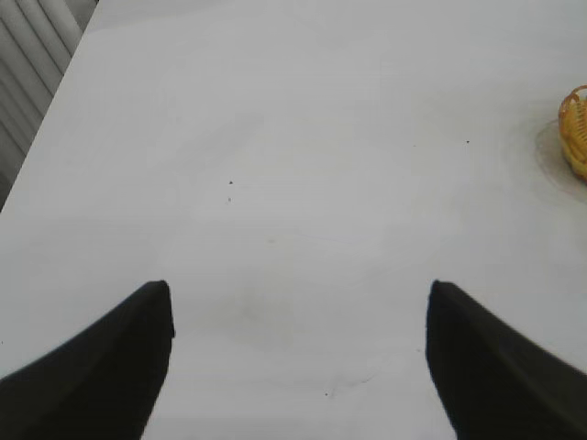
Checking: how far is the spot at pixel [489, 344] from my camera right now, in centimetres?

Around 9.2 centimetres.

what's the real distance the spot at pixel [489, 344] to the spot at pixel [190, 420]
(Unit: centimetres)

Around 27.8 centimetres.

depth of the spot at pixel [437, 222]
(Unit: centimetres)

Around 40.6 centimetres.

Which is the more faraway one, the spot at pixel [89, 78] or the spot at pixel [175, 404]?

The spot at pixel [89, 78].

